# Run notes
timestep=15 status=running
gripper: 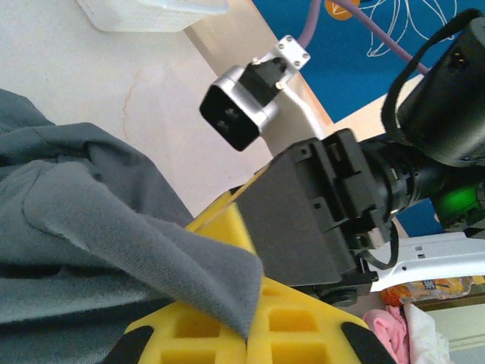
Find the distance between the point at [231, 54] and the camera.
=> 64.8cm
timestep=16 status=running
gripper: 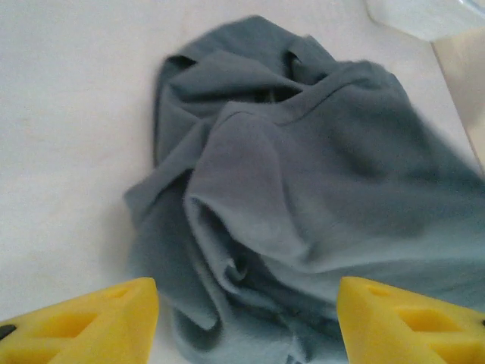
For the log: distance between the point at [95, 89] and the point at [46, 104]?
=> 3.1cm
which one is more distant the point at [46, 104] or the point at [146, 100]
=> the point at [146, 100]
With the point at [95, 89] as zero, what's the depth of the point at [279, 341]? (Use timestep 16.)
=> -4.5cm
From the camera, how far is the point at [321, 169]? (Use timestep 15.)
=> 13.9cm
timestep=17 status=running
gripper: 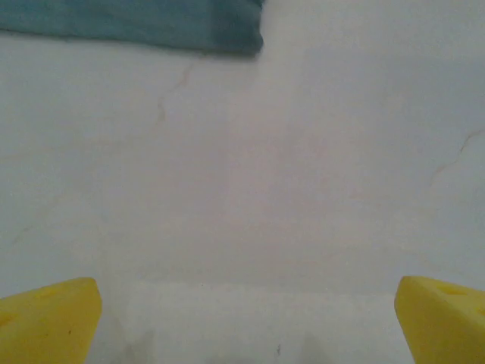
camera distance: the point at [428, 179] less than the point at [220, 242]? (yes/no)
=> no
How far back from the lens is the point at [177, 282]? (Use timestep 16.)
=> 15.1cm
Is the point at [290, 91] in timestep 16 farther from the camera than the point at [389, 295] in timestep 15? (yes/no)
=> no
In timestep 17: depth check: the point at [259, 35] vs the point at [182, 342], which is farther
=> the point at [259, 35]
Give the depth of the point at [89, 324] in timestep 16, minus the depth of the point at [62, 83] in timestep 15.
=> -28.2cm
